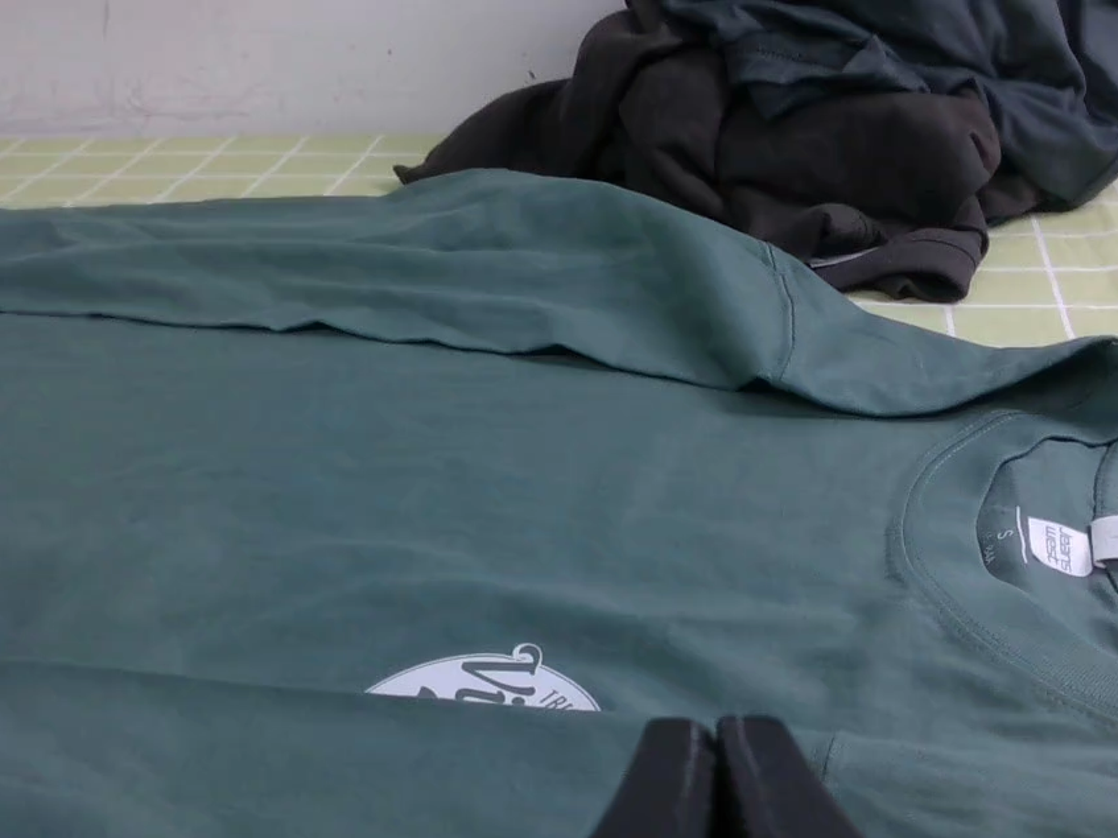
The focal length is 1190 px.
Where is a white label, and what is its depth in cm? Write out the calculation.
Position in the image: (1057, 544)
Edge pixels: (1028, 537), (1091, 558)
Apparent span = sqrt((1091 - 1028)^2 + (558 - 537)^2) = 66 px
Real span: about 2.0 cm
Depth = focal length * real span / apparent span = 1190 * 2.0 / 66 = 36.1 cm
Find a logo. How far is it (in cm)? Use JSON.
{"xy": [489, 680], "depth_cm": 33.9}
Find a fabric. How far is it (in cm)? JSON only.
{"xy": [466, 442], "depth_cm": 44.4}
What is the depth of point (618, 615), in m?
0.357
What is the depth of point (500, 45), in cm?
71.6
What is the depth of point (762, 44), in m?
0.542
